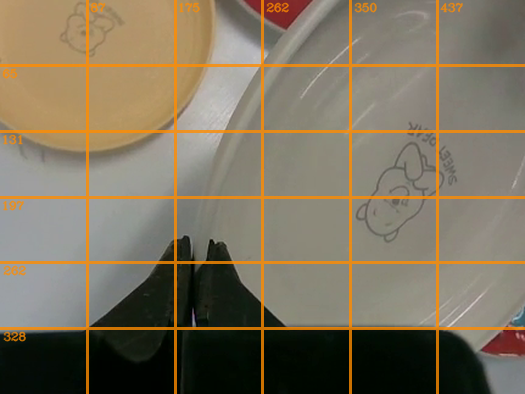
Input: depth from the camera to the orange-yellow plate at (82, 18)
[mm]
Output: 367
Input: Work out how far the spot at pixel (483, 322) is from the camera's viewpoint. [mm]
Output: 225
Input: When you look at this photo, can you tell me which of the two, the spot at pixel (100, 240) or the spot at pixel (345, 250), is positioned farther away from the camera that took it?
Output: spot at pixel (100, 240)
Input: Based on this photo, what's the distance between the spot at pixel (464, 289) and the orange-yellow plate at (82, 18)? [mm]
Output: 331
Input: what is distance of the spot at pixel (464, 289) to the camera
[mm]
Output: 223
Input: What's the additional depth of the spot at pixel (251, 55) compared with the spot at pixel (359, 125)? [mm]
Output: 227
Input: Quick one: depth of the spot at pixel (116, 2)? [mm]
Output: 372
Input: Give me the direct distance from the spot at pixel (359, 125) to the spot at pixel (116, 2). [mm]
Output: 287
